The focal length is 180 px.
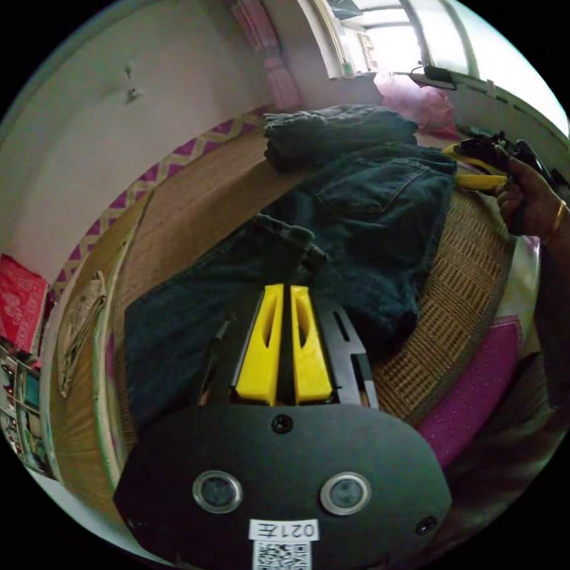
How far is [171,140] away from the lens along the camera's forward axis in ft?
4.74

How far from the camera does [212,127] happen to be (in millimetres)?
1569

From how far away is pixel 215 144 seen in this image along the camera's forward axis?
5.689ft

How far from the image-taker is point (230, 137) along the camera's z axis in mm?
1748
